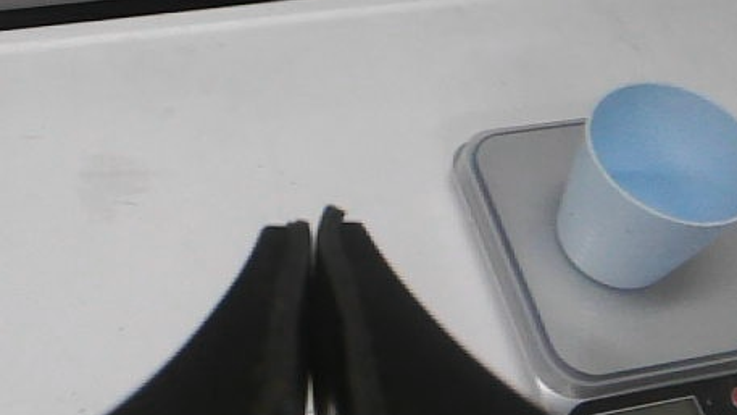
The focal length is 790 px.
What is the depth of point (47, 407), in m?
0.372
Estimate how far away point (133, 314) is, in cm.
40.4
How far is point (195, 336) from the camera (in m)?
0.085
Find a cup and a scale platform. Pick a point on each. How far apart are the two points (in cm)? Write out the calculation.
Cup: pixel (666, 168), depth ≈ 37.8 cm
Scale platform: pixel (726, 314), depth ≈ 38.7 cm
Gap across the image ≈ 7.8 cm
Depth gap = 38.7 − 37.8 = 0.9 cm
Distance = √(gap across the image² + depth gap²) = √(7.8² + 0.9²) = 7.9 cm
